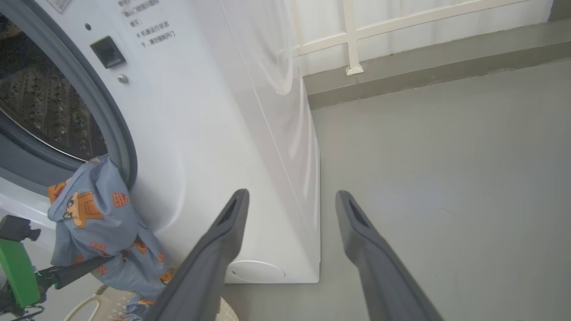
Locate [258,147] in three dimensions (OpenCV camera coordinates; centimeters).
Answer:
(-2.4, -1.2, 19.6)

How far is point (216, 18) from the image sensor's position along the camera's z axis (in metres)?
0.15

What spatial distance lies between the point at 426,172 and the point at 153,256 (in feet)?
1.88

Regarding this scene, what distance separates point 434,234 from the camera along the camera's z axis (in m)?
0.41

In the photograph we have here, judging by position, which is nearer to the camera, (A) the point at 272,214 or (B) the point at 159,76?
(B) the point at 159,76

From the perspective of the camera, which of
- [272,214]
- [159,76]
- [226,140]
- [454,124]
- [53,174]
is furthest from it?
[454,124]

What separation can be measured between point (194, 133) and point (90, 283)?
666mm

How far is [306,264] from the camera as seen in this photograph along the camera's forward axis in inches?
13.12

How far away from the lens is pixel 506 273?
12.77 inches

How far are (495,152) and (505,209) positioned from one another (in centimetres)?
16.4

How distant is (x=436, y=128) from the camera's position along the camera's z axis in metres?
0.60

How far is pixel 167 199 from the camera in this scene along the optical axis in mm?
282

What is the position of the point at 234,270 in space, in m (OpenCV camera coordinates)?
(-0.090, 0.191, 0.380)

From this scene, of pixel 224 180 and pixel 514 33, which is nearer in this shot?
pixel 224 180

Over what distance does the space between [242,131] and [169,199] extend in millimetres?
168

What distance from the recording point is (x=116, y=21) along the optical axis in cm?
13.3

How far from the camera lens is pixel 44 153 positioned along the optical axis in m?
0.34

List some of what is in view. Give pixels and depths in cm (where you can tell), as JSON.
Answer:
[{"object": "drum", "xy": [40, 97]}, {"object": "gasket", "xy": [114, 129], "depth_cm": 21.5}]
